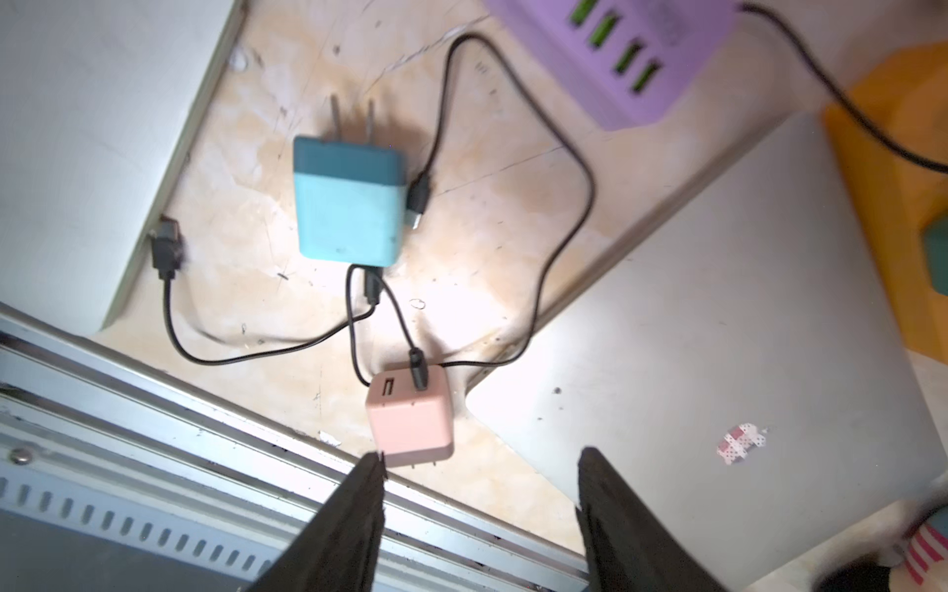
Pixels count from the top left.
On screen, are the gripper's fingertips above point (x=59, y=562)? Yes
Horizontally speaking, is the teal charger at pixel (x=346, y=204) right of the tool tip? No
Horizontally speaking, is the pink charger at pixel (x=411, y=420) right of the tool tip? No
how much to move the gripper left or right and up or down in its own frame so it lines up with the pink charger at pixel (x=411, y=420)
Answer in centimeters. 3.4 to the left and 3.9 down
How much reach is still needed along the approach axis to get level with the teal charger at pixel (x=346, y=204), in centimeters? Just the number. 7.0
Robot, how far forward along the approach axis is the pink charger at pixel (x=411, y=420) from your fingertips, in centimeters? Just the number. 5.8
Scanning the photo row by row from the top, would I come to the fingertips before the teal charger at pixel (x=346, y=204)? No
